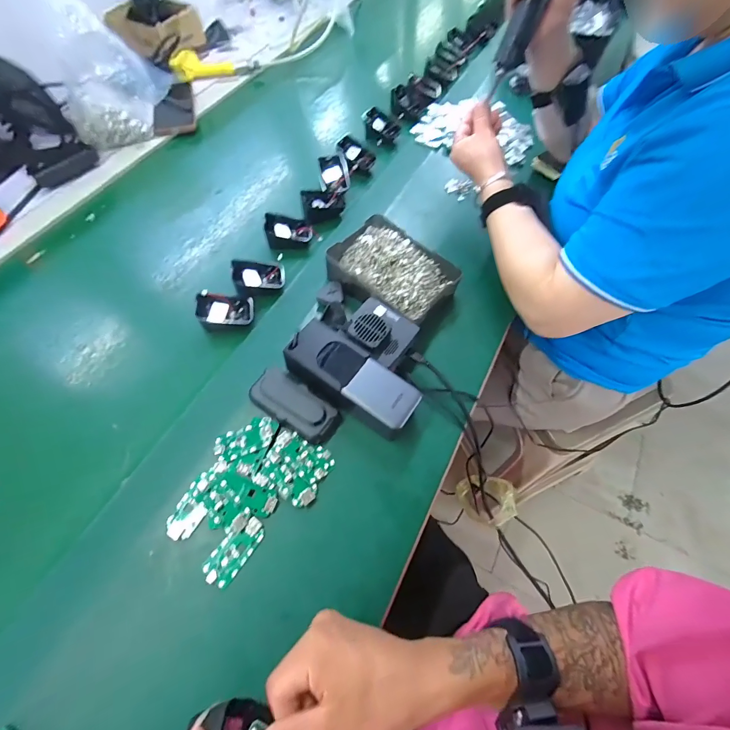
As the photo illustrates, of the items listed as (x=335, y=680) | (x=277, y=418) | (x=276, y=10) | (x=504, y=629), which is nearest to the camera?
(x=335, y=680)

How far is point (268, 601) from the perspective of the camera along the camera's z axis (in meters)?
0.342

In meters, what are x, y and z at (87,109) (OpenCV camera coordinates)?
(-0.491, -0.451, 0.644)

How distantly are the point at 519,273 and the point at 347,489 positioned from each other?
332 millimetres

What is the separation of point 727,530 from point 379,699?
146.4 centimetres

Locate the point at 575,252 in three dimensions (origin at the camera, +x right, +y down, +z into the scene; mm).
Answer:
(235, -125, 406)

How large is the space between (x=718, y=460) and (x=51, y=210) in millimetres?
1823

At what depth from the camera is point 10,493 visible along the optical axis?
56.3 cm

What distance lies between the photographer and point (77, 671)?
31.9cm

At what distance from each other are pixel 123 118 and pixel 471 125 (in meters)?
0.621

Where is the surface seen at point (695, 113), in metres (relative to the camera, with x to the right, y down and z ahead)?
(0.287, -0.218, 0.316)

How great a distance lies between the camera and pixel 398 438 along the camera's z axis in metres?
0.420

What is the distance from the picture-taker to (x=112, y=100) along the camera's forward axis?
2.144 feet

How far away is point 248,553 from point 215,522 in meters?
0.046

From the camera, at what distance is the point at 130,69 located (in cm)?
60.9

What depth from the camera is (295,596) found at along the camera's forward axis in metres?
0.347

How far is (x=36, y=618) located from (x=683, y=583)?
554 millimetres

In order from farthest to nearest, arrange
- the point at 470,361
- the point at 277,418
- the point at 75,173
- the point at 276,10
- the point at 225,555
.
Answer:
the point at 276,10, the point at 75,173, the point at 470,361, the point at 277,418, the point at 225,555

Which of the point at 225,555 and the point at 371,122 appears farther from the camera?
the point at 371,122

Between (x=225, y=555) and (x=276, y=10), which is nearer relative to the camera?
(x=225, y=555)

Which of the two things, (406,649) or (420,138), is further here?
(420,138)

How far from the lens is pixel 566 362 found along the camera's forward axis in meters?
0.547

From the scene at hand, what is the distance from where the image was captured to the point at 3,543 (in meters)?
0.541
